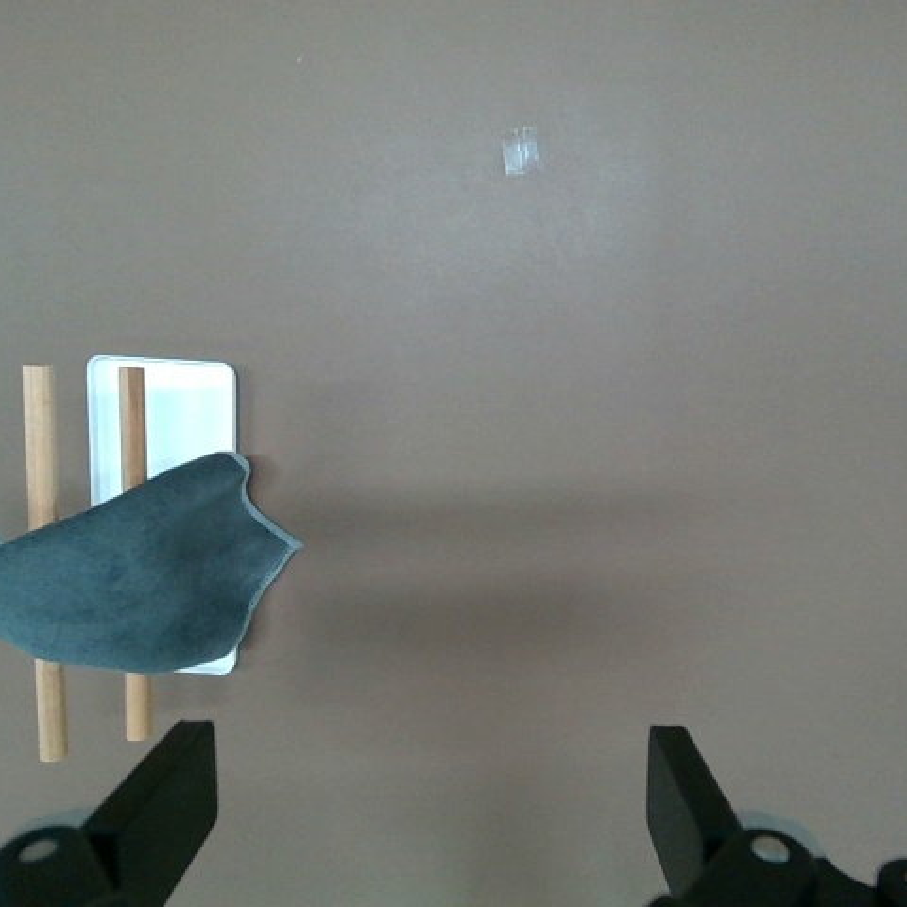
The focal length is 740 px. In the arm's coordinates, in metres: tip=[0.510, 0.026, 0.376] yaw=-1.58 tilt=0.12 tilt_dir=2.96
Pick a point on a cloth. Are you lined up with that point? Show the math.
Cloth: at (146, 584)
Spot straight below the gripper: (478, 442)
Error right in the image ~ -0.200 m
Error up in the image ~ -0.065 m
Image right, in the arm's axes = (cos(yaw), sin(yaw)) = (cos(-1.58), sin(-1.58)) = (-0.009, -1.000)
Image up, in the arm's axes = (-sin(yaw), cos(yaw)) = (1.000, -0.009)
Move = error right * image right + error up * image up = -0.200 * (-0.009, -1.000) + (-0.065) * (1.000, -0.009) = (-0.063, 0.201) m
Goal = tip + move = (0.510, 0.026) + (-0.063, 0.201) = (0.447, 0.227) m
Distance to move = sqrt((-0.063)**2 + 0.201**2) = 0.211 m
Lined up (within 0.02 m)? 0.211 >= 0.02, so no
